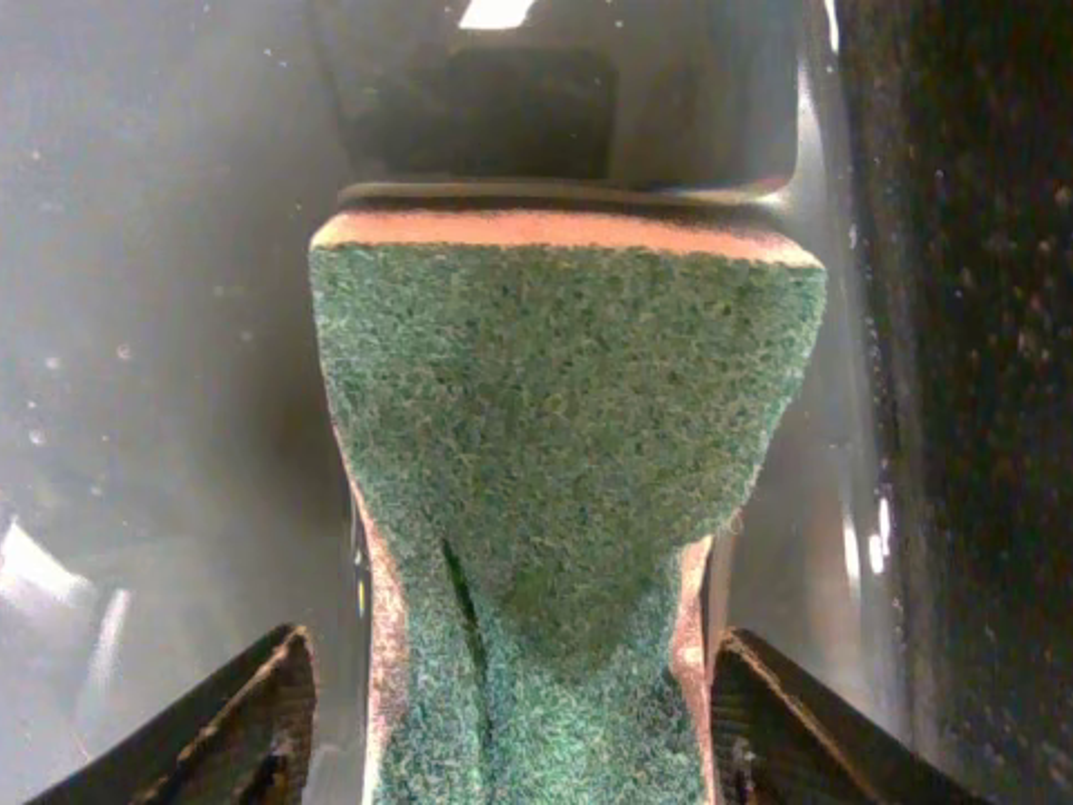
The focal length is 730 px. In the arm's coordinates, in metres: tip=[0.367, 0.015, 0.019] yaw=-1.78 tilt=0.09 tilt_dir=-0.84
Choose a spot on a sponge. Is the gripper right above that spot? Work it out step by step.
Sponge: at (568, 347)
Where the gripper would land: (508, 666)
Gap right in the image ≈ 0.006 m
Gap up in the image ≈ 0.044 m
Image right, in the arm's axes = (cos(yaw), sin(yaw)) = (cos(-1.78), sin(-1.78)) = (-0.208, -0.978)
Image up, in the arm's axes = (-sin(yaw), cos(yaw)) = (0.978, -0.208)
Move = gap right * image right + gap up * image up = 0.006 * (-0.208, -0.978) + 0.044 * (0.978, -0.208) = (0.042, -0.015) m
Target = tip + move = (0.367, 0.015) + (0.042, -0.015) = (0.409, 0.000) m
Distance to move = sqrt(0.042^2 + (-0.015)^2) = 0.045 m
Lined up (within 0.02 m)? 0.045 >= 0.02, so no
